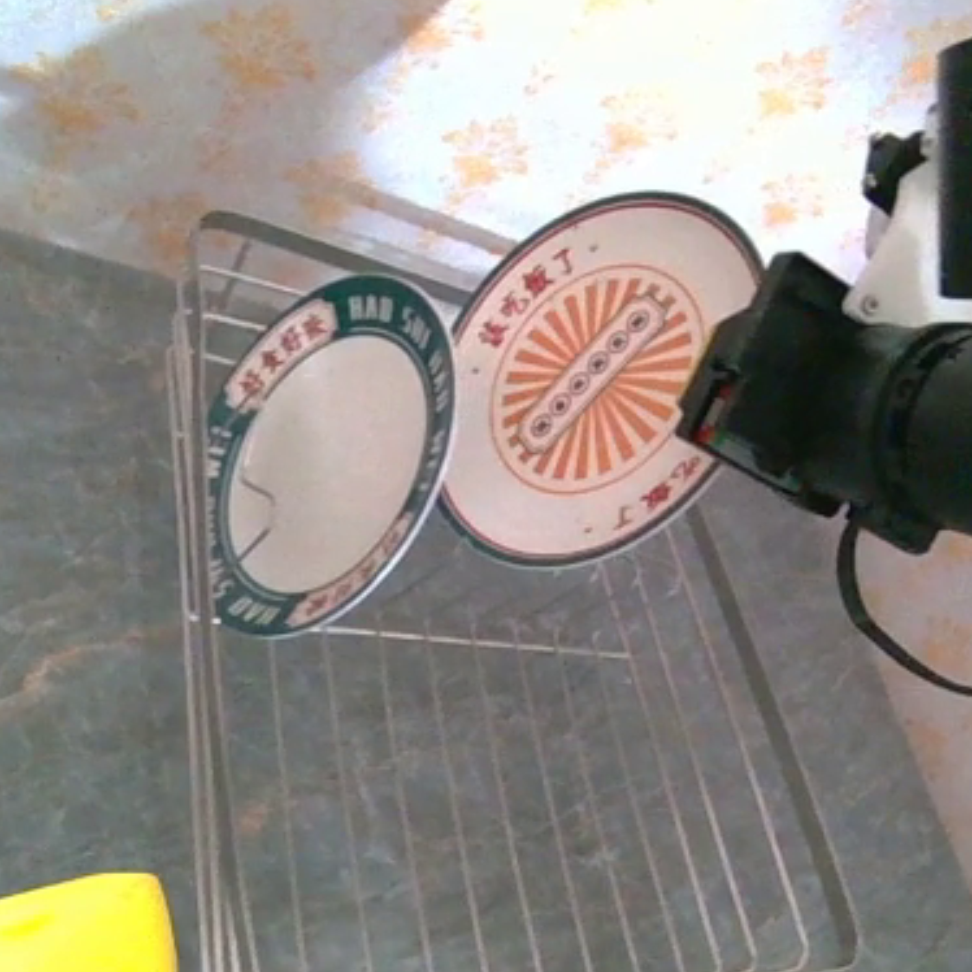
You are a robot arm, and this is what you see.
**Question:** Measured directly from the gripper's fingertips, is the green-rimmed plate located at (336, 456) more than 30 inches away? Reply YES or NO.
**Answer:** NO

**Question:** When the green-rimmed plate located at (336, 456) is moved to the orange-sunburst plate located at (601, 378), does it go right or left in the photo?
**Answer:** right

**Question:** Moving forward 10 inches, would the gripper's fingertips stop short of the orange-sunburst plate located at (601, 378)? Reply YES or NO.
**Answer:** YES

